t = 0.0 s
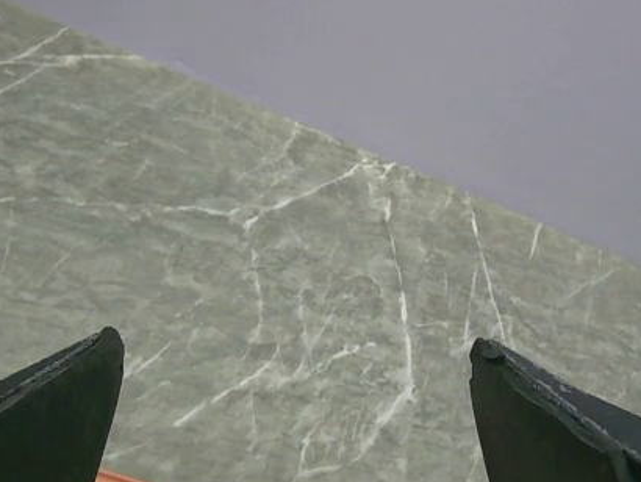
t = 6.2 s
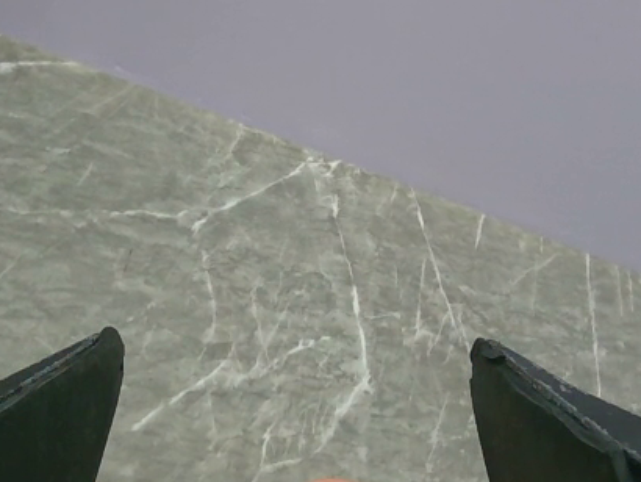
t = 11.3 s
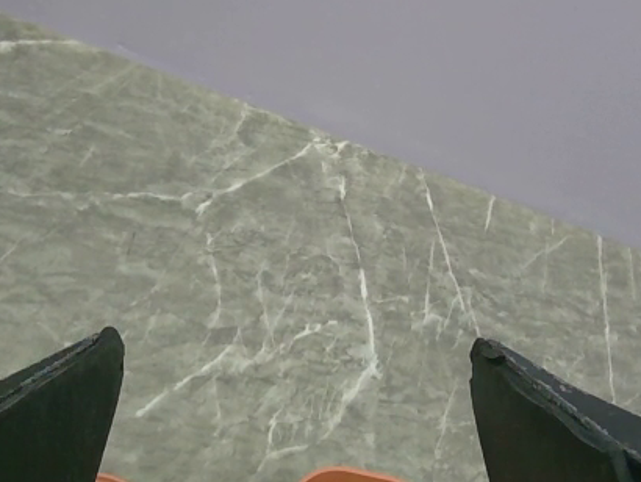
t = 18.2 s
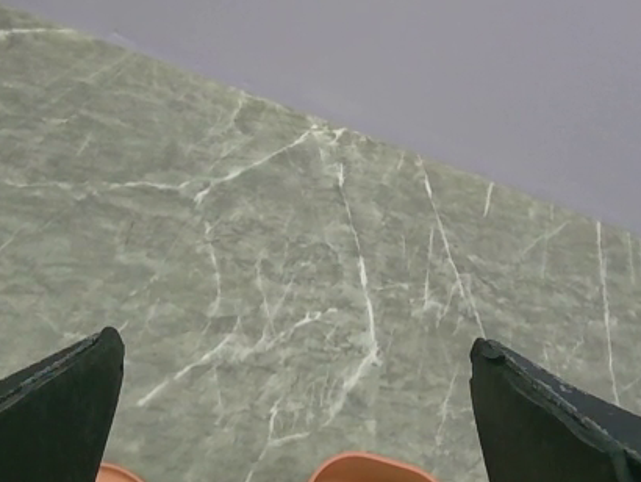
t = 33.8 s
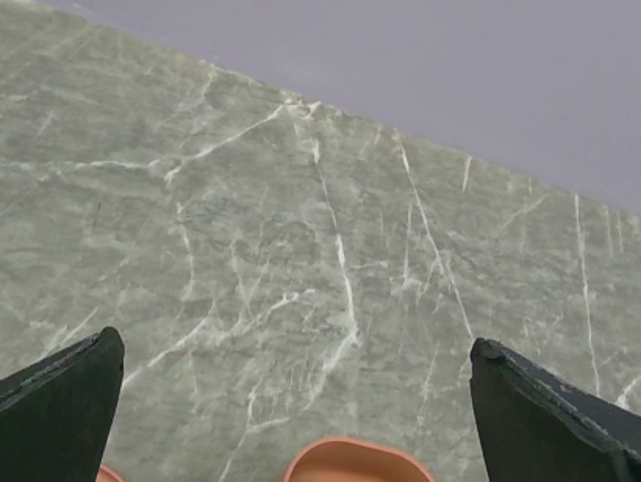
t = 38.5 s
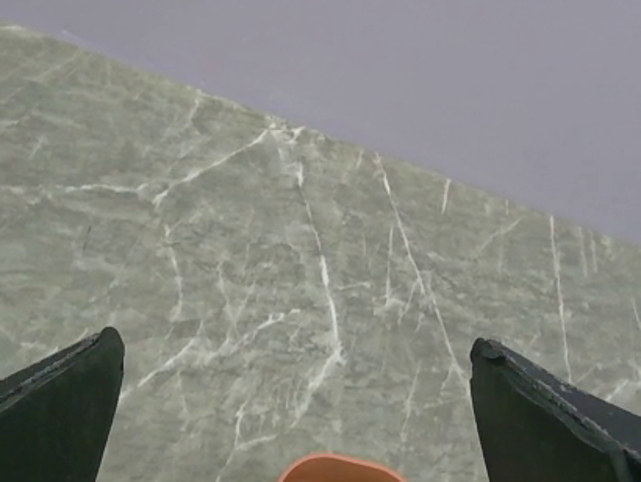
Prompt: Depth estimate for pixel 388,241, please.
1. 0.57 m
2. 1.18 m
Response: 1.

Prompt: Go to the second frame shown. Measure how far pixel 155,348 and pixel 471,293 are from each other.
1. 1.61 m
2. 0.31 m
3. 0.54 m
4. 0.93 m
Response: 2.

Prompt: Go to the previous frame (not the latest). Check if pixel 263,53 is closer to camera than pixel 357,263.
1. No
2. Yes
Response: 1.

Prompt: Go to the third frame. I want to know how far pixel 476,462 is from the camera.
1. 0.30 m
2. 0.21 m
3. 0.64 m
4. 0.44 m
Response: 4.

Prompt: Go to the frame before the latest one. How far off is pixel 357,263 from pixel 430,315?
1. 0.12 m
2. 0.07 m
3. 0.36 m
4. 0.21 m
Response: 2.

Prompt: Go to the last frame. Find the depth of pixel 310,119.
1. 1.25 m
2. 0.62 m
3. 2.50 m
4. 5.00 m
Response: 2.

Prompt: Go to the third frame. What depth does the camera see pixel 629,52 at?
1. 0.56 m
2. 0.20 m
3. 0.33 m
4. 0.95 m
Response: 1.

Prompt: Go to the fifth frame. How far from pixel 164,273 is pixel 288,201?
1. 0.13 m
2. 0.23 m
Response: 1.

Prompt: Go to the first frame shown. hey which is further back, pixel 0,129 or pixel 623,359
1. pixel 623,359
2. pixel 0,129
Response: 1.

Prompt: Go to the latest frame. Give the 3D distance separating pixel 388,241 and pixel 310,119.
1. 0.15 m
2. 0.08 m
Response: 1.

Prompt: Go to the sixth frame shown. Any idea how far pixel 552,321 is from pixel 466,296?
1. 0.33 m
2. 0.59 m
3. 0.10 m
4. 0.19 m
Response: 3.

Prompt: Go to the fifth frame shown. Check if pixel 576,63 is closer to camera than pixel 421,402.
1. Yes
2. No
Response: 2.

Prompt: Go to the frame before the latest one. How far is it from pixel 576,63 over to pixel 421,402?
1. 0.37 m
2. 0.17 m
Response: 1.

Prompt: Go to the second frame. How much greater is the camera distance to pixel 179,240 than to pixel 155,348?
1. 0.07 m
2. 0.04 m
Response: 1.

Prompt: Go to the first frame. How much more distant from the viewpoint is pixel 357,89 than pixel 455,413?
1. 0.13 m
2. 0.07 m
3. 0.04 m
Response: 1.

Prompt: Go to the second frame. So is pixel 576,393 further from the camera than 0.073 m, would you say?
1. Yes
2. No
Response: 1.

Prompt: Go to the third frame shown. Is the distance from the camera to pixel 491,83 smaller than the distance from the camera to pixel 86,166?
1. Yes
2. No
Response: 2.

